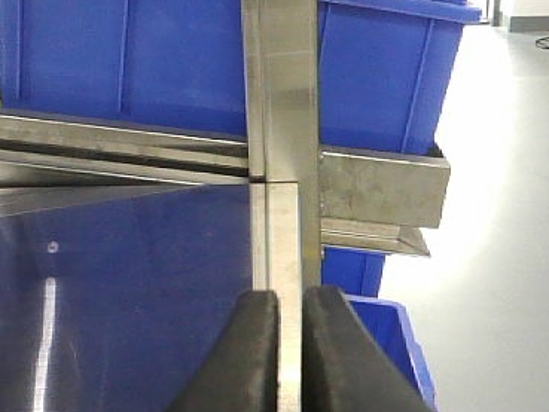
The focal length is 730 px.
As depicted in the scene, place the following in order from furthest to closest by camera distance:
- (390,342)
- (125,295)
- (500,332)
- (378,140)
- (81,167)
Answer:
(500,332) > (390,342) > (378,140) > (81,167) > (125,295)

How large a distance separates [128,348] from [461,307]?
1.595 metres

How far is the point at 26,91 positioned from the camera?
73.3cm

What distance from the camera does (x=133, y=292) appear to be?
19.09 inches

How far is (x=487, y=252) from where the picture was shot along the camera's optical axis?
2.175 meters

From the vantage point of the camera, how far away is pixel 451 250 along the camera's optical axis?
2181 millimetres

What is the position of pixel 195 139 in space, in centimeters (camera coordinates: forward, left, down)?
(69.2, 7.5, -6.3)

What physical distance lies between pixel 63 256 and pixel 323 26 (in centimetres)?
32.8

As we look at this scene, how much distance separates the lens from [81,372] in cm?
40.6

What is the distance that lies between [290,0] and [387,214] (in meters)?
0.244

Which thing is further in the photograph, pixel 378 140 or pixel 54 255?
pixel 378 140

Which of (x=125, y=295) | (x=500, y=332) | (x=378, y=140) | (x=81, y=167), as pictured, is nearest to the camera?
(x=125, y=295)

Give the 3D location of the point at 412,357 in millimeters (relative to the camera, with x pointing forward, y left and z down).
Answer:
(1101, -204, 224)

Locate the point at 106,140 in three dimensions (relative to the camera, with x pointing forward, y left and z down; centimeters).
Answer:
(70.1, 16.1, -6.2)

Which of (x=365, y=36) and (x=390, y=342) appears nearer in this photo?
(x=365, y=36)

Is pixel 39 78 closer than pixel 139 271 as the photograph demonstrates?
No

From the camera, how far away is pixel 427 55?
0.708 metres

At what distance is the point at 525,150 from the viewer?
9.633ft

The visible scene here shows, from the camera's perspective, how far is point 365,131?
740 millimetres

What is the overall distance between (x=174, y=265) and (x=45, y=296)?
3.47 inches

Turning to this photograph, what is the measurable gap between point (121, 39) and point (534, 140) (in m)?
2.641

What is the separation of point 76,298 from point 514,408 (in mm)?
1295

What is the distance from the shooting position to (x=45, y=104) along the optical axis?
0.737m
